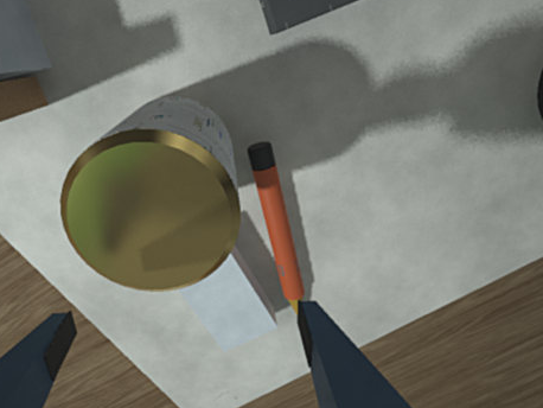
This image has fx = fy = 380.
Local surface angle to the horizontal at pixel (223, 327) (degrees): 0°
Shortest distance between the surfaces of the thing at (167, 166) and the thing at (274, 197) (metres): 0.009 meters
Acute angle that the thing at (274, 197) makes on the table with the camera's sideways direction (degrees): 77°
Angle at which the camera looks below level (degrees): 66°
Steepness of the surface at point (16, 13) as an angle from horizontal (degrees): 90°
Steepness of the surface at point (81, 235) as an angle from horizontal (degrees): 0°
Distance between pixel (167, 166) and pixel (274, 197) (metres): 0.120 meters
